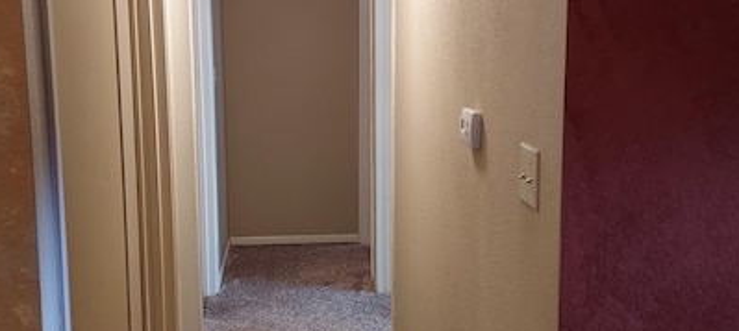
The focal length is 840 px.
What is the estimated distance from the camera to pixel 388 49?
162 inches

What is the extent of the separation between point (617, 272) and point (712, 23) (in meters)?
0.40

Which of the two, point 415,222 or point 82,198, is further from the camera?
point 415,222

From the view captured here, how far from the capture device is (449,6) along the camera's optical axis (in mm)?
2103

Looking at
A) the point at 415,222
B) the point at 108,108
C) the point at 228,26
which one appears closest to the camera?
the point at 108,108

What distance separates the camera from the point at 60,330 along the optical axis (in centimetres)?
124

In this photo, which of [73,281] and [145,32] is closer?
[73,281]

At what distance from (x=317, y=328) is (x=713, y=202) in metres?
2.67

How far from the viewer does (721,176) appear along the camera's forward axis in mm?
1318

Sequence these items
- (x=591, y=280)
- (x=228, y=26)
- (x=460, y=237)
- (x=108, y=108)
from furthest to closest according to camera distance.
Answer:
(x=228, y=26) → (x=460, y=237) → (x=108, y=108) → (x=591, y=280)

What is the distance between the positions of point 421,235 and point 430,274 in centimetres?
20

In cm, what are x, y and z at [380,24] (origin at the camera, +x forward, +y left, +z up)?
(410, -5, 69)

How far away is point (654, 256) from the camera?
1325mm

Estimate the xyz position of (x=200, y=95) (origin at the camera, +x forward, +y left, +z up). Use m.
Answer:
(3.81, 0.78, 0.33)

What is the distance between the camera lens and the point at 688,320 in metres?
1.36

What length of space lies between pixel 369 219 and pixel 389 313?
3.65ft

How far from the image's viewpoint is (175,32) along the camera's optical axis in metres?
2.84

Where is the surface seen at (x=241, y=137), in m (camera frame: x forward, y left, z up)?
(5.01, 0.77, 0.17)

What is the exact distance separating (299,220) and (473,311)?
3.31m

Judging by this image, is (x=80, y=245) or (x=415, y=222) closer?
(x=80, y=245)

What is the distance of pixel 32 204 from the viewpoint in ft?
3.71

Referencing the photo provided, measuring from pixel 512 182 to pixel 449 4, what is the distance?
0.69 m

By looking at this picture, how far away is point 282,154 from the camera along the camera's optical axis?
5.06 meters
